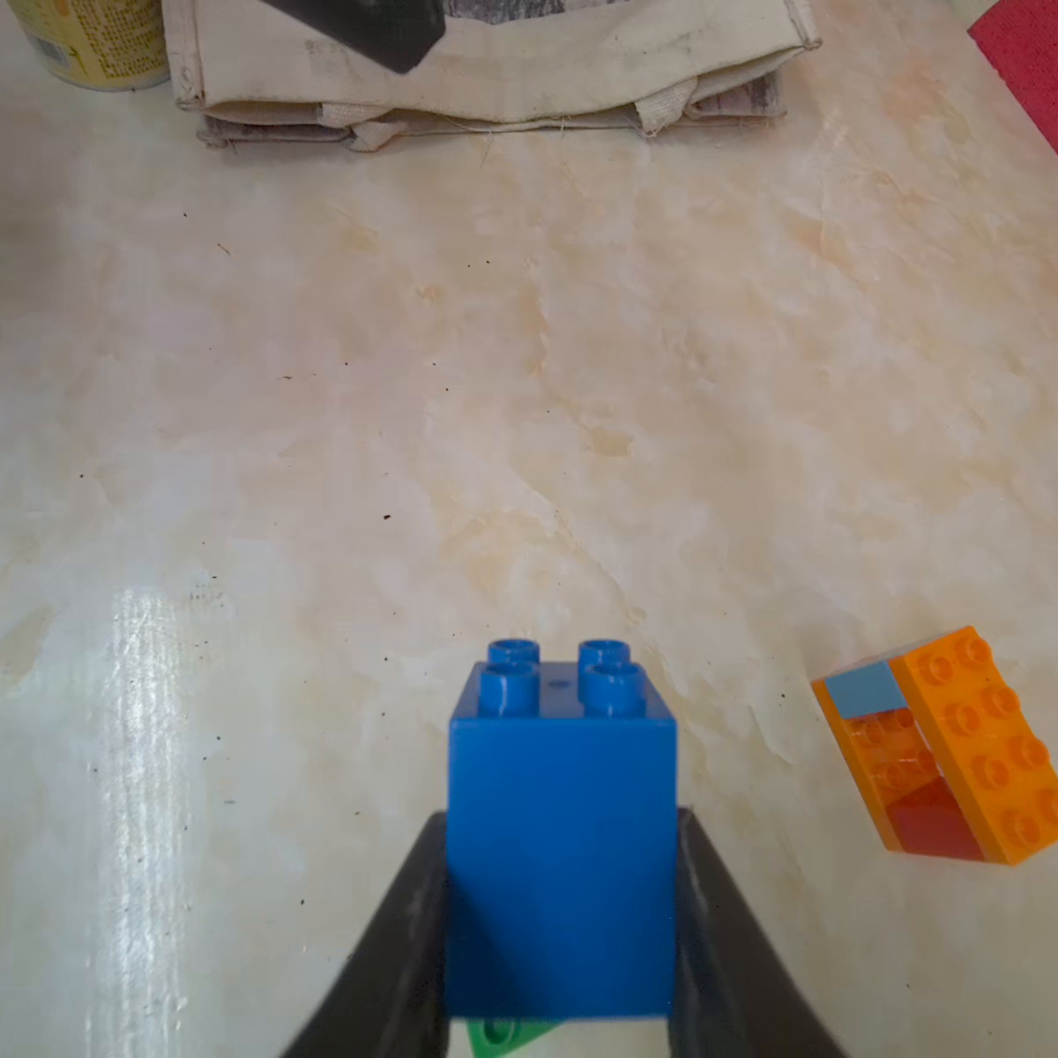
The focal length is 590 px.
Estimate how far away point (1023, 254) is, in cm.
40.6
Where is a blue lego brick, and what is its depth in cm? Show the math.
Position in the image: (563, 769)
Endpoints: (446, 830), (676, 832)
Size in pixels = √((676 − 446)² + (832 − 830)²) = 230 px
Real size ≈ 3.0 cm
Distance from the camera = focal length × real size ÷ size in pixels = 590 × 3.0 ÷ 230 = 7.7 cm
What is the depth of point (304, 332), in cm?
27.6
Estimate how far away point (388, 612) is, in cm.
23.4
